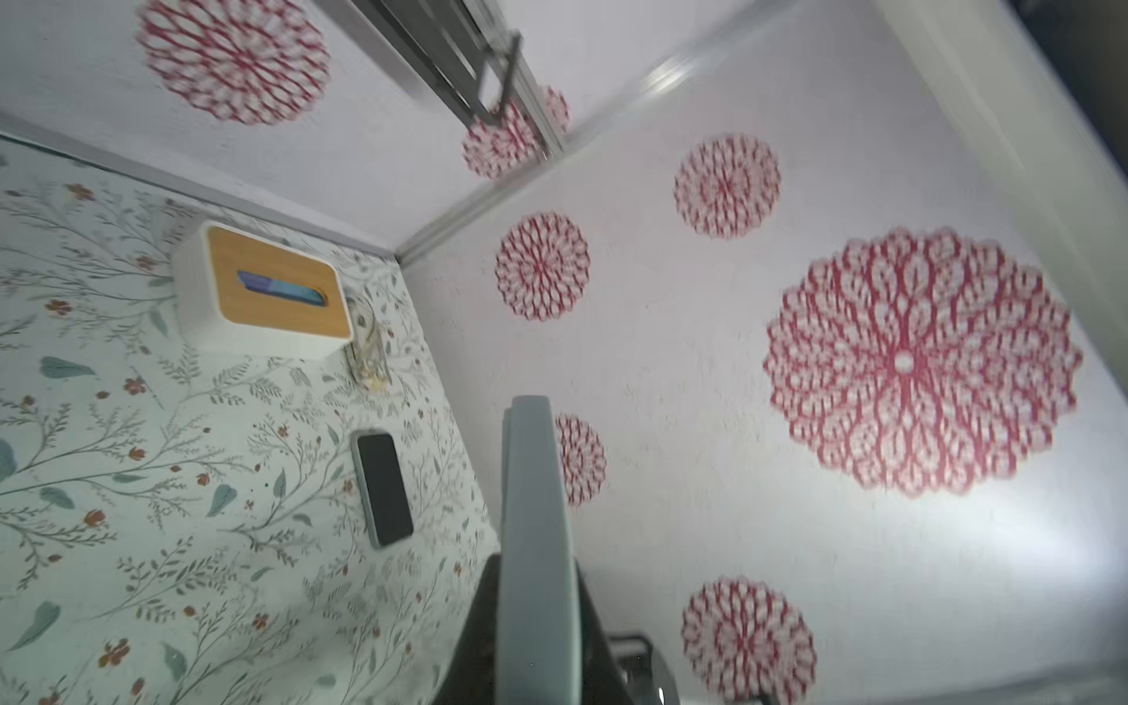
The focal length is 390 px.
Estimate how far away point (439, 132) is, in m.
0.63
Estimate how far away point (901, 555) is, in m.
0.61
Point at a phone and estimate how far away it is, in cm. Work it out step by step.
Location: (373, 446)
Opposite edges: (361, 491), (403, 482)
Size in the image = √((403 - 361)² + (491 - 482)²) = 43 px
Physical size ≈ 6.1 cm
Distance = focal length × physical size / size in the image = 390 × 6.1 / 43 = 55.3 cm
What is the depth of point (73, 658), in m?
0.27
